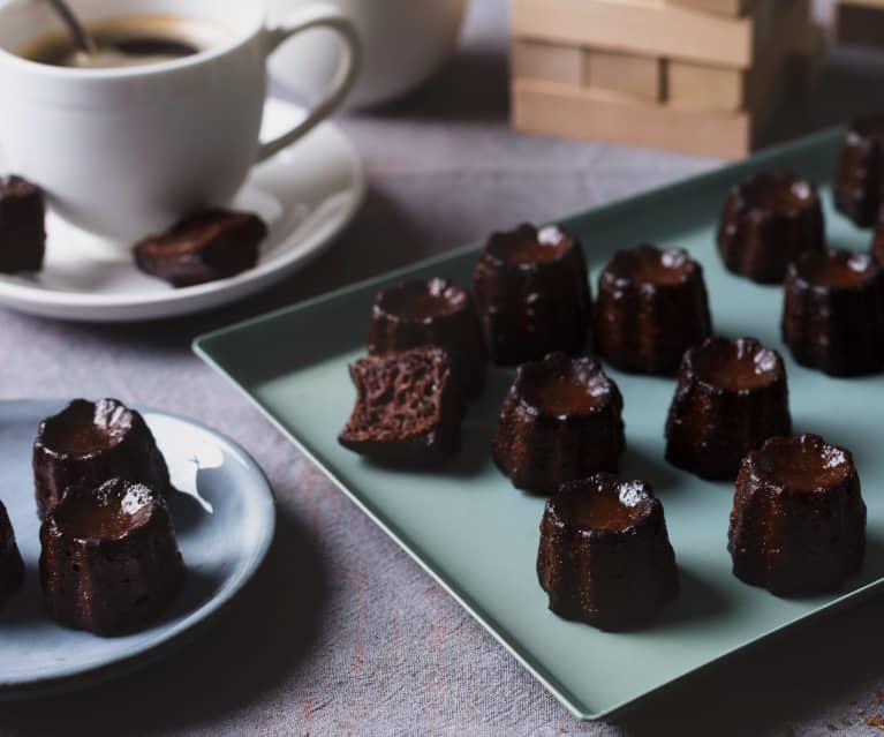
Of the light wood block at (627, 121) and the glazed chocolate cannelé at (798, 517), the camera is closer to the glazed chocolate cannelé.
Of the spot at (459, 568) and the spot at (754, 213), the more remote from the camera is the spot at (754, 213).
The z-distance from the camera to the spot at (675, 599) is 51 cm.
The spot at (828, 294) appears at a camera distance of 58 cm.
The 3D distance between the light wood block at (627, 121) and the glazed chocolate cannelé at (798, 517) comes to 23 cm.
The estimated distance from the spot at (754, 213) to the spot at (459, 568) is 15 cm.
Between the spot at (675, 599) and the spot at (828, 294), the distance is 11 cm.
